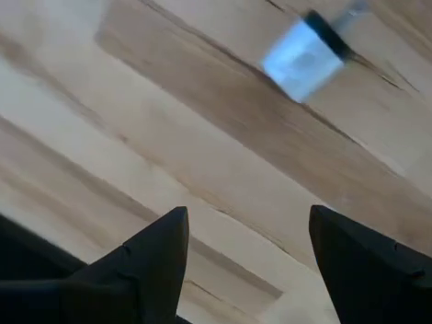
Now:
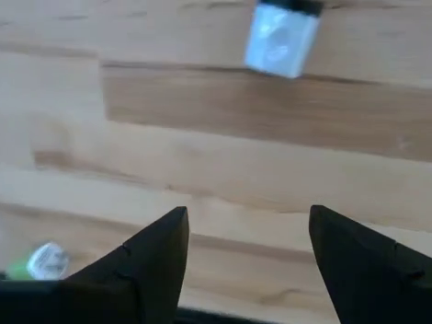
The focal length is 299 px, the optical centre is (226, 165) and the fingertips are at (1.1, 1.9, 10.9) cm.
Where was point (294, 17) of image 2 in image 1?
[325, 51]
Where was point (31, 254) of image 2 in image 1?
out of view
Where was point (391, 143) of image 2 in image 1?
[336, 193]
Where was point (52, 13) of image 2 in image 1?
out of view
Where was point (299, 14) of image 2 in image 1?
[330, 51]
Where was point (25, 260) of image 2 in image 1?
out of view
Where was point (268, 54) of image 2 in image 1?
[287, 70]
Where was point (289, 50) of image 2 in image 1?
[305, 76]
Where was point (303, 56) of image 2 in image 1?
[314, 89]
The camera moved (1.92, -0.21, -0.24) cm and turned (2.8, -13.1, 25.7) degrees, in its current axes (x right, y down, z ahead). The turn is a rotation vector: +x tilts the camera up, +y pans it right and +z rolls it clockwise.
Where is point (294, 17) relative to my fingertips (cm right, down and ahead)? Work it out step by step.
Match in image 1: (325, 51)
Lens distortion: small
With the camera's turn undone = (325, 51) rotated by (-2.8, 13.1, -25.7) degrees = (340, 9)
Disparity in x = 340 - 294 = 46 px
Pixels from centre = 340 - 226 = 114 px
Depth = (focal length * move right - pixels from centre * move ahead) / disparity = (299 * 1.92 - 114 * (-0.24)) / 46 = (574.08 - (-27.36)) / 46 = 601.44 / 46 = 13.1 cm
Right of the camera = (x - centre x) * depth / focal length = (294 - 226) * 13.1 / 299 = 3.0 cm
Down from the camera = (y - centre y) * depth / focal length = (17 - 165) * 13.1 / 299 = -6.5 cm
Offset = (right, down, depth) - fingertips = (3.0, -6.5, 13.1) - (1.1, 1.9, 10.9) = (1.9, -8.4, 2.2) cm
Between the fingers? no
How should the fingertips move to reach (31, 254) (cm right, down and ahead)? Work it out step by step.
Match in image 1: out of view, so can't triangulate
Depth ~ 25.4 cm
Right of the camera ~ -16.8 cm
Down from the camera ~ 7.7 cm
Offset = (right, down, depth) - fingertips = (-16.8, 7.7, 25.4) - (1.1, 1.9, 10.9) = (-17.9, 5.8, 14.5) cm
Between the fingers? no
